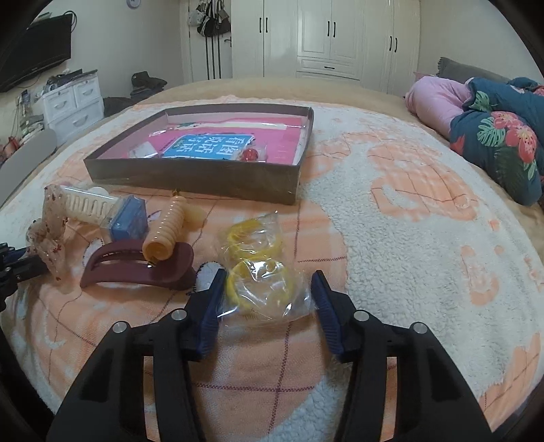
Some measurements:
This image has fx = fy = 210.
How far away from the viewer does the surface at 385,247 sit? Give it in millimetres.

138mm

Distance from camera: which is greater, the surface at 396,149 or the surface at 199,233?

The surface at 396,149

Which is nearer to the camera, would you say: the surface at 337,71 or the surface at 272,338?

The surface at 272,338

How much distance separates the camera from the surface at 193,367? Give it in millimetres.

79mm

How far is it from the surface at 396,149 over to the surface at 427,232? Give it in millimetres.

207mm

